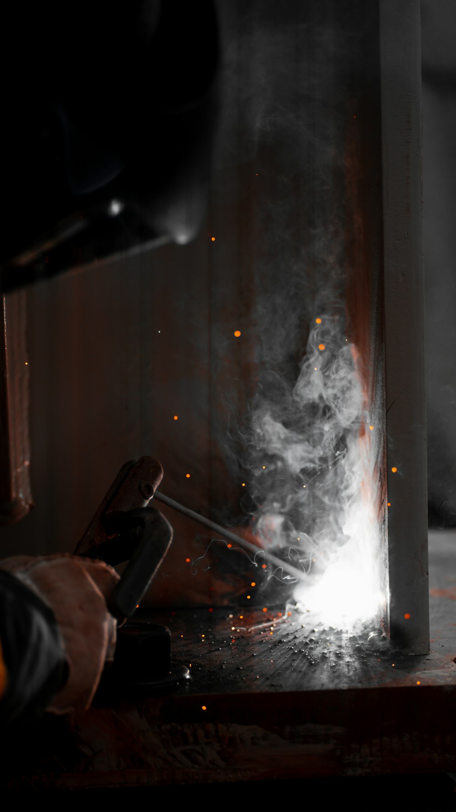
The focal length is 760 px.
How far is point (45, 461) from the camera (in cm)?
78.0
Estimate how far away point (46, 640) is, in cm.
45.2
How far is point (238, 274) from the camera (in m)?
0.799
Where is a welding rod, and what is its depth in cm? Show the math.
Pixel: (230, 536)
Opposite edges: (155, 494), (303, 576)
Span in the image = √((303 - 155)² + (576 - 494)²) = 169 px
Real span ≈ 17.0 cm
Depth = focal length × real span / span in the image = 760 × 17.0 / 169 = 76.4 cm
